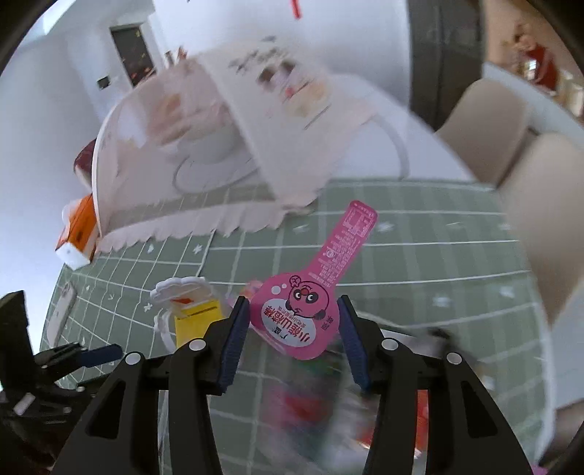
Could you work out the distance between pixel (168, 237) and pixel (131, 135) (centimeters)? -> 37.7 cm
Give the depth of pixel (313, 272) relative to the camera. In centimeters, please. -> 12.7 cm
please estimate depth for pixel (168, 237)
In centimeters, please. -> 31.1 cm
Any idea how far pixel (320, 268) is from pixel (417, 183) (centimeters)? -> 25.0 cm
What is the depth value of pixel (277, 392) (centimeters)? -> 17.2 cm
